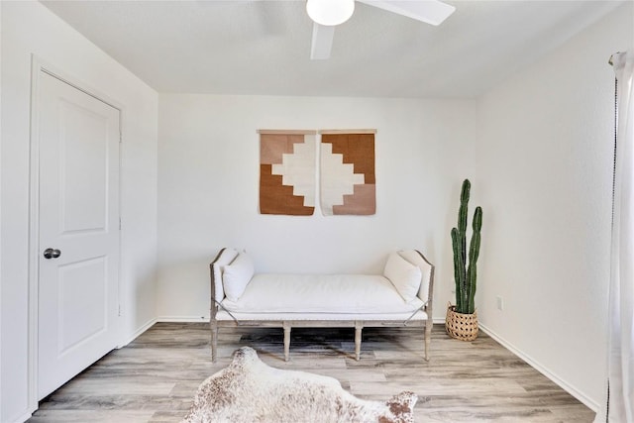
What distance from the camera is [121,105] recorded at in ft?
7.54

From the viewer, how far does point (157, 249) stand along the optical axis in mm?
2852

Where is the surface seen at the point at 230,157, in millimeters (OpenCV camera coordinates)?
(-902, -567, 2871)

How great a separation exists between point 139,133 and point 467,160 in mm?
3258

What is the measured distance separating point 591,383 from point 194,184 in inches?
135

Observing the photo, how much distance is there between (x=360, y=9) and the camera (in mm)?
1582

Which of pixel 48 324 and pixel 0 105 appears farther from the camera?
pixel 48 324

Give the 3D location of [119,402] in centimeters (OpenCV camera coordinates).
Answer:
(-121, 117, 169)

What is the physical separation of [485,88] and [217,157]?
2.72m

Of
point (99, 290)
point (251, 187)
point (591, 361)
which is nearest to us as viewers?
point (591, 361)

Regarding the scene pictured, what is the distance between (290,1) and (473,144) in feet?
7.55

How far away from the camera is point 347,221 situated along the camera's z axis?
9.53 feet

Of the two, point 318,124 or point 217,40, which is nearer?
point 217,40

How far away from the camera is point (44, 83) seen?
65.0 inches

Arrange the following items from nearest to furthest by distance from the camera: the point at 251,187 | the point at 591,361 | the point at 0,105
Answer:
the point at 0,105 → the point at 591,361 → the point at 251,187

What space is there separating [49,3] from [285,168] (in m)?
1.93

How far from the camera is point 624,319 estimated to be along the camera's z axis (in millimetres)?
1339

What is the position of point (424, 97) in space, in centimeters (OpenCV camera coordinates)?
(112, -118, 286)

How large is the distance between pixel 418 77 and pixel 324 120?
3.16ft

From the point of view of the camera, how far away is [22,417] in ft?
4.99

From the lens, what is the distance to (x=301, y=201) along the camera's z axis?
287cm

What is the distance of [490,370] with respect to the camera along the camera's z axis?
6.69 feet

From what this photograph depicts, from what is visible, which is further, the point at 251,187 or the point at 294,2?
the point at 251,187
